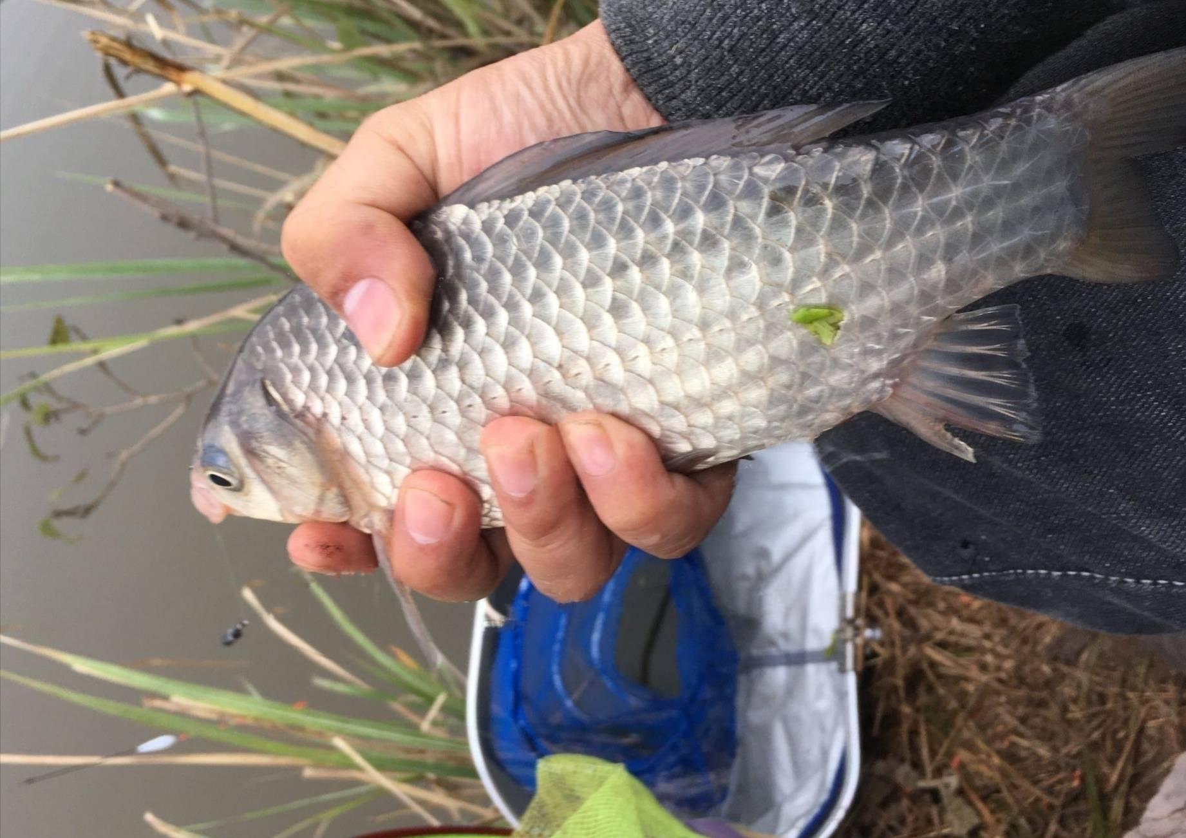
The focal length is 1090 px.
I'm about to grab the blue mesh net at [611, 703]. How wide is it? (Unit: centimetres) Roughly 17.0 cm
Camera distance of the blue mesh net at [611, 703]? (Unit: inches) Roughly 30.4 in
